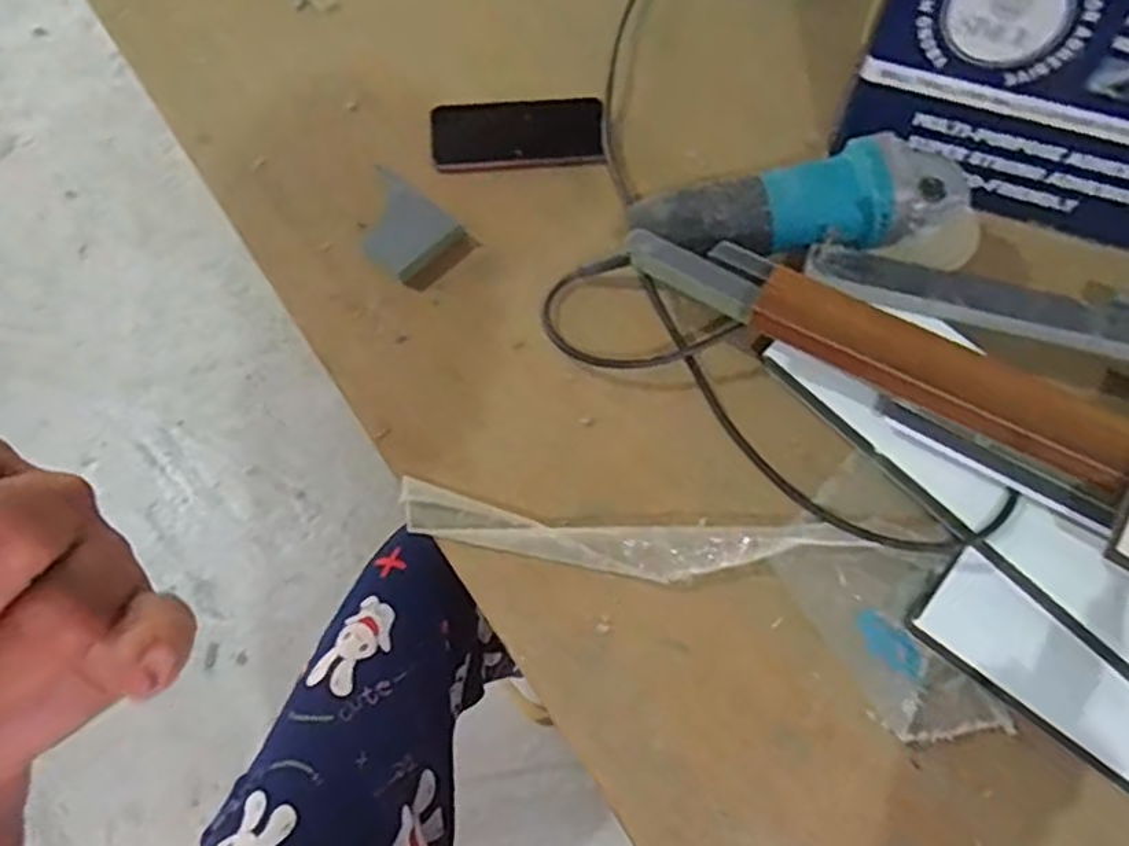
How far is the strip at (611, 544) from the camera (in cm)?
53.5
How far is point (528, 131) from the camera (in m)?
0.70
